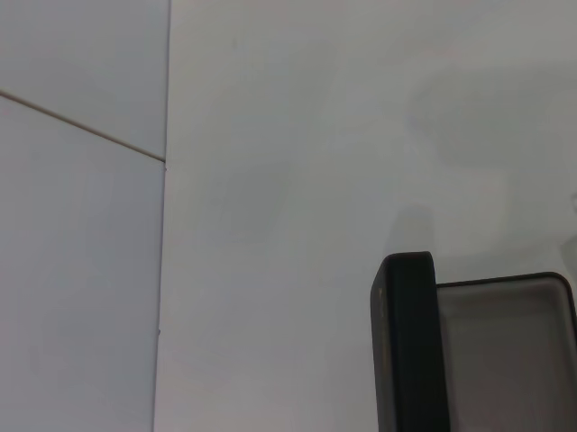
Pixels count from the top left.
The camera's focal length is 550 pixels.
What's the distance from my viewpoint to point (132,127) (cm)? 41.8 centimeters
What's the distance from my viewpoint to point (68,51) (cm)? 38.7 centimeters
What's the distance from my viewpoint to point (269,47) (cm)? 42.1 centimeters
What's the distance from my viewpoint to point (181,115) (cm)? 46.3 centimeters
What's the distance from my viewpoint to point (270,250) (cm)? 37.6 centimeters
